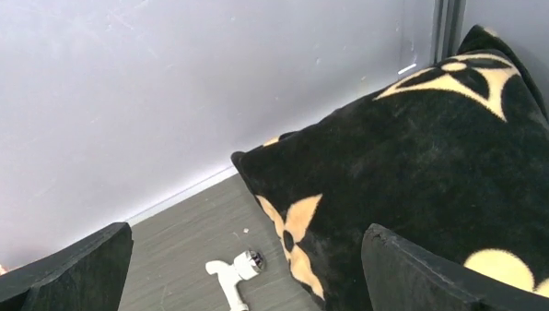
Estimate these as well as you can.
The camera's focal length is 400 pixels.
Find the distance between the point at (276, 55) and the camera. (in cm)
From the lens, the point at (276, 55) is about 55.6 cm away.
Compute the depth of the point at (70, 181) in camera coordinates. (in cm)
Along the camera's viewing axis, the point at (70, 181) is 58.1 cm out.
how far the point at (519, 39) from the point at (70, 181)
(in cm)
The distance separating the point at (519, 39) and the point at (70, 181) is roughly 63.6 cm.
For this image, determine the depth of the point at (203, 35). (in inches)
The distance from the camera to the point at (203, 35) is 19.2 in.
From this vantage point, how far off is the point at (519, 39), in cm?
Seen from the camera, the point at (519, 39) lies at a depth of 51.0 cm.
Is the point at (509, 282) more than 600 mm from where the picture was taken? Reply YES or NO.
NO
